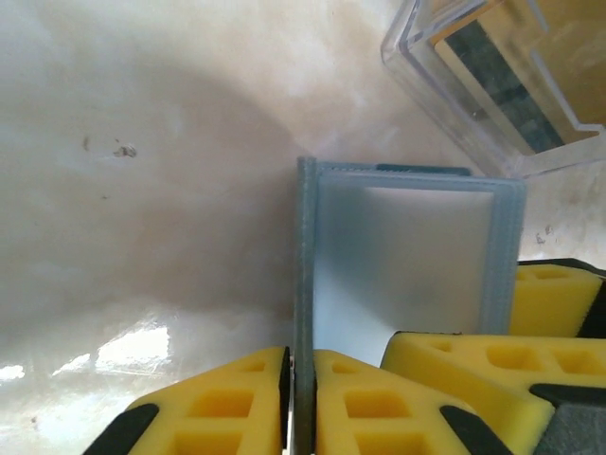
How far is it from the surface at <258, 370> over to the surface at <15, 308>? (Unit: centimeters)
~7.1 cm
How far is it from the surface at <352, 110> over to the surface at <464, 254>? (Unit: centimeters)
~6.7 cm
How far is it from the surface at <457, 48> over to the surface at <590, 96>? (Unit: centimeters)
~5.8 cm
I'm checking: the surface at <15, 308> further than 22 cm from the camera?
nope
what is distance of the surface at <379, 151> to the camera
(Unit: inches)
About 6.0 in.
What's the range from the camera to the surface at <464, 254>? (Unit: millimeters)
Looks like 119 mm.
